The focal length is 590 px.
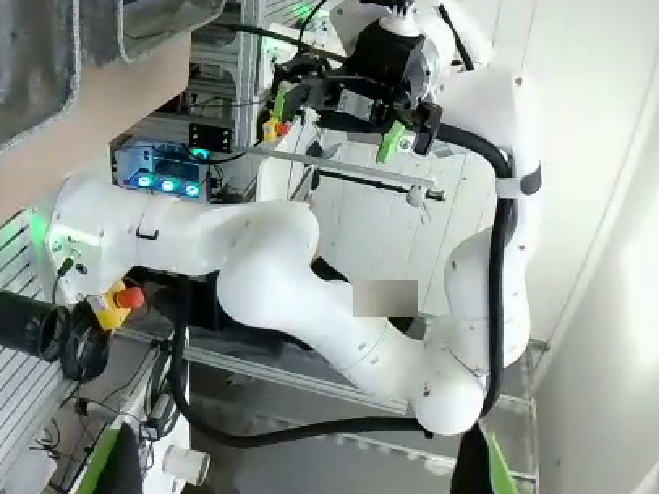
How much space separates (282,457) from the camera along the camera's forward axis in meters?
3.125

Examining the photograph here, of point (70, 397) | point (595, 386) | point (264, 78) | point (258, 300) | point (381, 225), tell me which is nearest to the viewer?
point (258, 300)

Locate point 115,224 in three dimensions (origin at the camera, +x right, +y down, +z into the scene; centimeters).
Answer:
(-31.2, -3.7, 82.4)

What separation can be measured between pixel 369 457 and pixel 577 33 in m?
2.618

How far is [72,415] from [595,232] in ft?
10.536

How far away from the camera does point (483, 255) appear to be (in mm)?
737

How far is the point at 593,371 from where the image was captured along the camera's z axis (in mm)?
3014

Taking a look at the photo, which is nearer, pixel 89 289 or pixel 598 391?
pixel 89 289

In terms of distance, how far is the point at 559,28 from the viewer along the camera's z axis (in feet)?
9.442

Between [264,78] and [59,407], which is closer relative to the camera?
[59,407]

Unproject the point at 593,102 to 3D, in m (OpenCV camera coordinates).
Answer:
(1.486, -0.822, 3.016)

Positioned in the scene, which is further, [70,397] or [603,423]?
[603,423]

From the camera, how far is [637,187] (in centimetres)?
297.5

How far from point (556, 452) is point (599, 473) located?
587mm

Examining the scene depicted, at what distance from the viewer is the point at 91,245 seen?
828 mm

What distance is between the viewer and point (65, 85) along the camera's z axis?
0.452 metres

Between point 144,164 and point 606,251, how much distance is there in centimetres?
261.7

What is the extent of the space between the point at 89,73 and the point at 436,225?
310.8 centimetres

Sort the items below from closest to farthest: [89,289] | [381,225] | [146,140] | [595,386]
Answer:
[89,289]
[146,140]
[595,386]
[381,225]

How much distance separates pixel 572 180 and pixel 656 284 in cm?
93.4

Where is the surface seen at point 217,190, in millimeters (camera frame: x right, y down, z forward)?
(-437, -227, 2286)

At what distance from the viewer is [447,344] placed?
2.586 feet

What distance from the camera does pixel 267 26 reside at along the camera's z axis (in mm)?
1858
